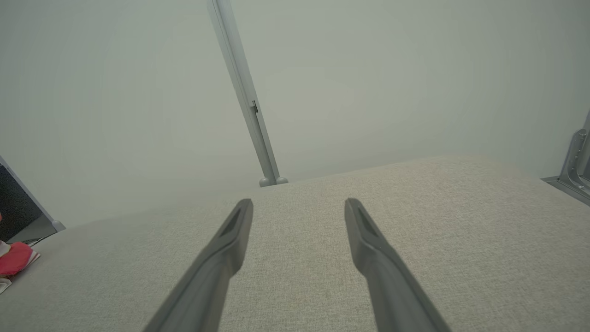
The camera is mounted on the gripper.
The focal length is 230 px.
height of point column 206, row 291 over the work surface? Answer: 15.5 centimetres
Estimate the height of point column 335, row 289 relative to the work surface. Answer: 0.0 centimetres
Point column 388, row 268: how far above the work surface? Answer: 14.5 centimetres
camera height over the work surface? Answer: 20.6 centimetres
